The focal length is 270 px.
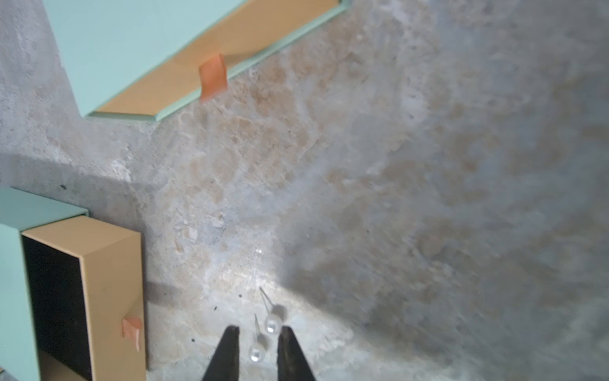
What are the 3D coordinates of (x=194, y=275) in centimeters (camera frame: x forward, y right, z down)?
(12.6, -5.6, 3.9)

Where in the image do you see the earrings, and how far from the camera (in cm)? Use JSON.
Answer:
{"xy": [272, 325], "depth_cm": 11.8}

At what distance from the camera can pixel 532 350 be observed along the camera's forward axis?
0.09 m

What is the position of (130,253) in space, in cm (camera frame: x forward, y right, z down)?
(12.2, -8.8, 2.9)

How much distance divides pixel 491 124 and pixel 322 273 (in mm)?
70

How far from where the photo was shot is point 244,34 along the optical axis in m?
0.08

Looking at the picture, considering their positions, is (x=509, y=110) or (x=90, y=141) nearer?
(x=509, y=110)

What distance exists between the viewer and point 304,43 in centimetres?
9.6

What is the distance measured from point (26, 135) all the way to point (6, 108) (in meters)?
0.03

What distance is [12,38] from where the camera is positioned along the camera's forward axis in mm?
136

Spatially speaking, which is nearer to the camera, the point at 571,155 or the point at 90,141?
the point at 571,155

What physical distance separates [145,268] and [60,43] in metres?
0.10

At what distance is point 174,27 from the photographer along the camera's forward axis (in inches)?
2.72

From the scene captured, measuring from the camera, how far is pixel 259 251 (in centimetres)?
11.4

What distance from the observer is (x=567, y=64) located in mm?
82

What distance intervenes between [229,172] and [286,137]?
0.03 m

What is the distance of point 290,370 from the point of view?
0.236ft

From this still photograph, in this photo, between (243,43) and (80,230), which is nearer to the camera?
(243,43)
